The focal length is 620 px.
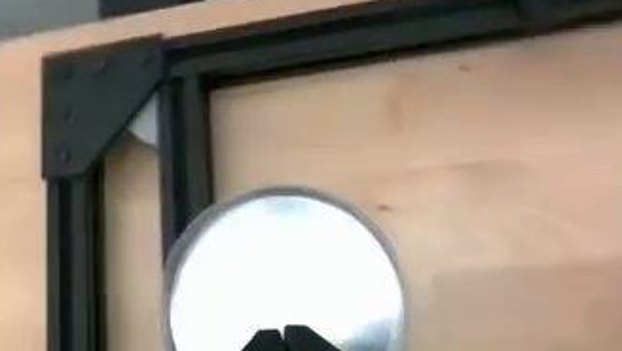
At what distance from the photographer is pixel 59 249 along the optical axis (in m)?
0.26

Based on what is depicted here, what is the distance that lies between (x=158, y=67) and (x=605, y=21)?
186 mm

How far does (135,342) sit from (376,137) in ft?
0.46

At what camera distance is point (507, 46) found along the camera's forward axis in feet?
0.92

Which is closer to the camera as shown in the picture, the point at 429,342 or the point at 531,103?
the point at 429,342

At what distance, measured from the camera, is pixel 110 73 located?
270mm

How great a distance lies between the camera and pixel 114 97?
26.7 centimetres

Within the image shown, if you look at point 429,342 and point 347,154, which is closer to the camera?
point 429,342

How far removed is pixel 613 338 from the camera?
0.796ft

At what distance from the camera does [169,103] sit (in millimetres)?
269

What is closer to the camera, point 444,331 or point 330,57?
point 444,331

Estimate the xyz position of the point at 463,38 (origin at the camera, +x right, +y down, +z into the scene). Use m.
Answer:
(0.062, -0.056, 0.275)

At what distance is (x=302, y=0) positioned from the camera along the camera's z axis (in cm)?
28.0

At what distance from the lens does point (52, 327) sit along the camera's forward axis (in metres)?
0.25

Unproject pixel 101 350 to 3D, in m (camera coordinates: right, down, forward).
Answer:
(-0.093, 0.077, 0.257)

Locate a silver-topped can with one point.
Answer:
[285, 302]

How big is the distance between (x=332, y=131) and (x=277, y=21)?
53 mm

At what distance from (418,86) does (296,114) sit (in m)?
0.05
